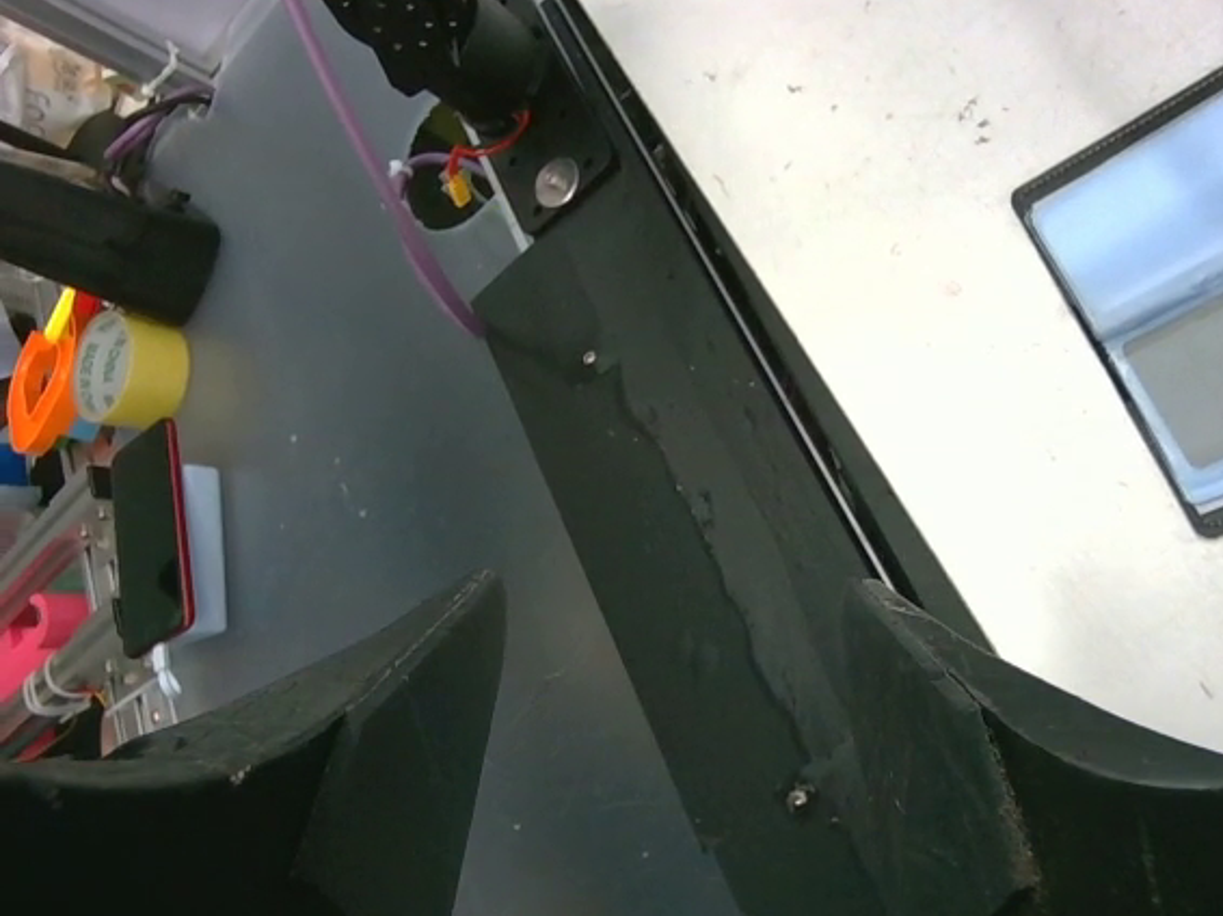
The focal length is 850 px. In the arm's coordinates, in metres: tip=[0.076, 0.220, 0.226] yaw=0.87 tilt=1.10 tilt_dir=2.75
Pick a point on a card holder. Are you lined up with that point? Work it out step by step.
Card holder: pixel (1206, 238)
Spot straight below the gripper: (968, 601)
Gap right in the picture ≈ 0.093 m
Gap up in the picture ≈ 0.133 m
Picture right, in the arm's axes = (cos(yaw), sin(yaw)) = (cos(0.87), sin(0.87)) = (0.645, 0.764)
Picture up, in the arm's axes = (-sin(yaw), cos(yaw)) = (-0.764, 0.645)
Move = gap right × picture right + gap up × picture up = 0.093 × (0.645, 0.764) + 0.133 × (-0.764, 0.645) = (-0.042, 0.157) m
Target = tip + move = (0.076, 0.220) + (-0.042, 0.157) = (0.034, 0.377) m
Length of the move = √((-0.042)² + 0.157²) = 0.163 m
Lined up (within 0.02 m)? 0.163 ≥ 0.02, so no
